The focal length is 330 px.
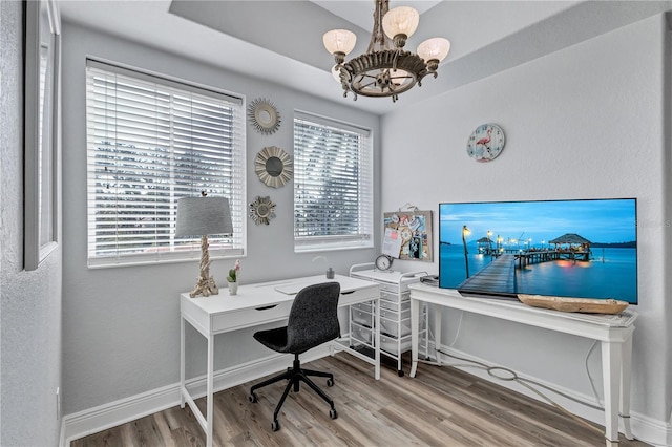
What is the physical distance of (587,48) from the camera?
2301 millimetres

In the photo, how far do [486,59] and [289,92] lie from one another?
5.42 feet

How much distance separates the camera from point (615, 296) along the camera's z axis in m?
2.08

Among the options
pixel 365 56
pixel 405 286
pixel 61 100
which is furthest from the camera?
pixel 405 286

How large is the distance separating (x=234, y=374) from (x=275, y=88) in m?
2.45

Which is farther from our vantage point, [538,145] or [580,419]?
[538,145]

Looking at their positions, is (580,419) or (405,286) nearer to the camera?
(580,419)

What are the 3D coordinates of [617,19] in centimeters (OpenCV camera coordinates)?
(174, -126, 206)

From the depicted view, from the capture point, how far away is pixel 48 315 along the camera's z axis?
128 cm

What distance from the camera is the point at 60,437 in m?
1.83

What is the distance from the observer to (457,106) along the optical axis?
305cm

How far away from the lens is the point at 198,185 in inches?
102

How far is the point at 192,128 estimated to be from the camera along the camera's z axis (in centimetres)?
257

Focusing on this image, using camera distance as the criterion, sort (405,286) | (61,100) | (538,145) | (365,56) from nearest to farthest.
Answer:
(365,56)
(61,100)
(538,145)
(405,286)

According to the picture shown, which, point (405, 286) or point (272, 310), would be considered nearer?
point (272, 310)

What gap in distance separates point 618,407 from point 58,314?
10.5 feet

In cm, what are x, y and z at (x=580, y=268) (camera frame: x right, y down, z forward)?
(160, 29, 220)

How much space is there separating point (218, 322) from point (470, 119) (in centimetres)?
260

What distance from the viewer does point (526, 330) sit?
8.52ft

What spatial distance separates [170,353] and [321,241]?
163cm

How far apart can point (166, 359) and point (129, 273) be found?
68 centimetres

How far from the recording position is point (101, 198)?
7.19ft

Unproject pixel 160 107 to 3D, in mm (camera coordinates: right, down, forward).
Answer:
(-1269, -837, 2416)
